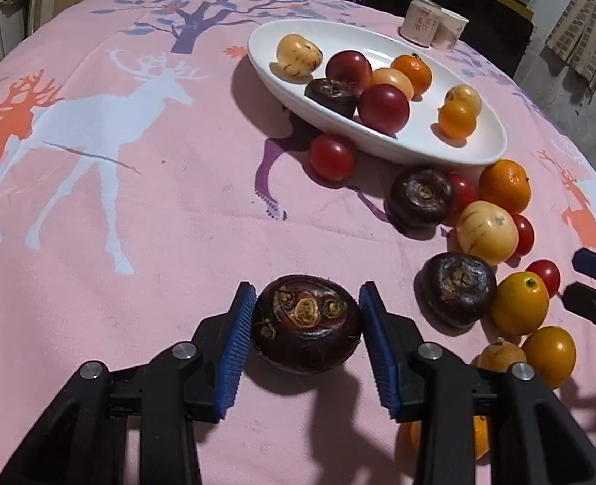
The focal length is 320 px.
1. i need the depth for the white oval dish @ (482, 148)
Roughly 24.2 centimeters.
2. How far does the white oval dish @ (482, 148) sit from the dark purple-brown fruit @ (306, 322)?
Somewhere around 23.8 centimeters.
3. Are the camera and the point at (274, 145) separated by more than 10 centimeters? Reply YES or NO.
YES
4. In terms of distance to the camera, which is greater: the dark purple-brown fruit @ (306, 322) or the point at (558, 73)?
The point at (558, 73) is further away.
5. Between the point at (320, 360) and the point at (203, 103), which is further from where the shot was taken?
Farther: the point at (203, 103)
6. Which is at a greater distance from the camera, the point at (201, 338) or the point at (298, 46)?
The point at (298, 46).
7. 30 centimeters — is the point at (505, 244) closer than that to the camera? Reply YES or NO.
YES
